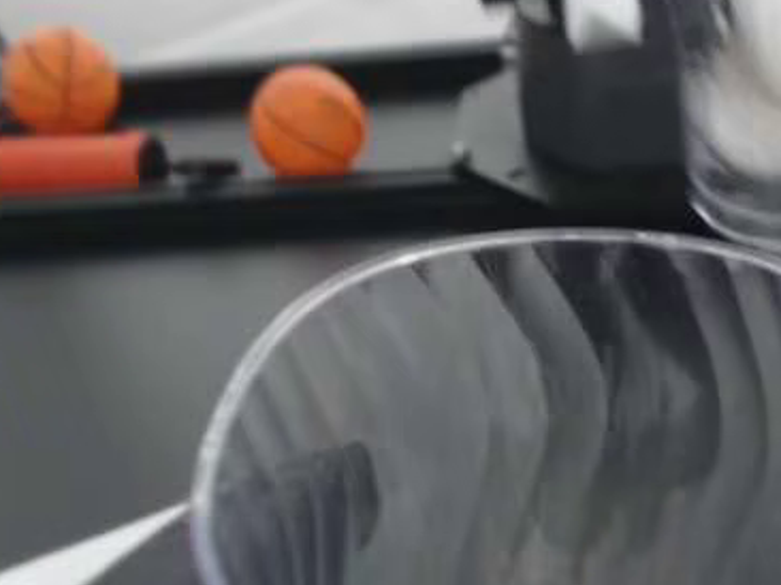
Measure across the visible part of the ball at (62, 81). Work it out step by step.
Real size ≈ 6.4 cm
Edges: (3, 81), (118, 81)
Apparent size = 118 - 3 = 115 px
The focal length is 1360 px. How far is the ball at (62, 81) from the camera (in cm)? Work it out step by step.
Distance = focal length · real size / apparent size = 1360 · 6.4 / 115 = 75.7 cm
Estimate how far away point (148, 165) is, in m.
0.741
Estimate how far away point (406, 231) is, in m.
0.698
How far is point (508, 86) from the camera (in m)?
0.768
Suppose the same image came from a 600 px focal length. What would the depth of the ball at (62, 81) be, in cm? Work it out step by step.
Distance = focal length · real size / apparent size = 600 · 6.4 / 115 = 33.4 cm
